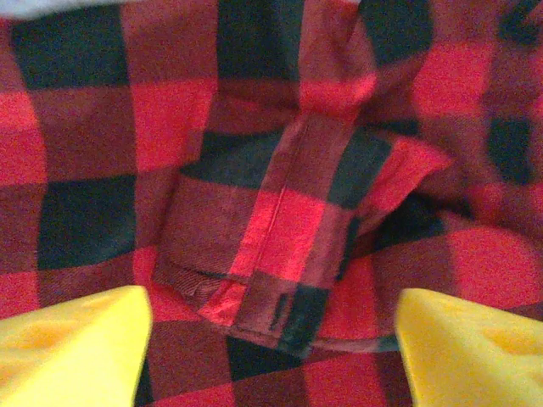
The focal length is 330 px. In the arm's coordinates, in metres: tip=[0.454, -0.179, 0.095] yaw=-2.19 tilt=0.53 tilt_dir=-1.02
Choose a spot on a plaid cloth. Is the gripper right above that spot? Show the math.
Plaid cloth: pixel (276, 164)
Spot straight below the gripper: (247, 264)
Gap right in the picture ≈ 0.012 m
Gap up in the picture ≈ 0.044 m
Picture right, in the arm's axes = (cos(yaw), sin(yaw)) = (cos(-2.19), sin(-2.19)) = (-0.580, -0.814)
Picture up, in the arm's axes = (-sin(yaw), cos(yaw)) = (0.814, -0.580)
Move = gap right · picture right + gap up · picture up = 0.012 · (-0.580, -0.814) + 0.044 · (0.814, -0.580) = (0.029, -0.035) m
Target = tip + move = (0.454, -0.179) + (0.029, -0.035) = (0.483, -0.214) m
Distance to move = √(0.029² + (-0.035)²) = 0.045 m
Lined up (within 0.02 m)? 0.045 ≥ 0.02, so no
